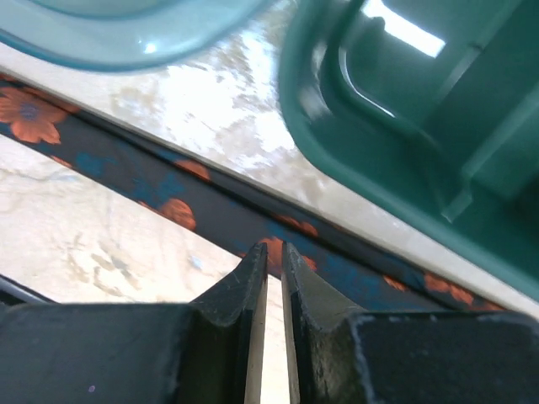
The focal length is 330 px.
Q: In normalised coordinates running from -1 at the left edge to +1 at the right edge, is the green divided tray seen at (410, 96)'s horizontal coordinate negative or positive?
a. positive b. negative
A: a
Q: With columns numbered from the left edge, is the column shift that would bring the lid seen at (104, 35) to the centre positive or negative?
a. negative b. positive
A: b
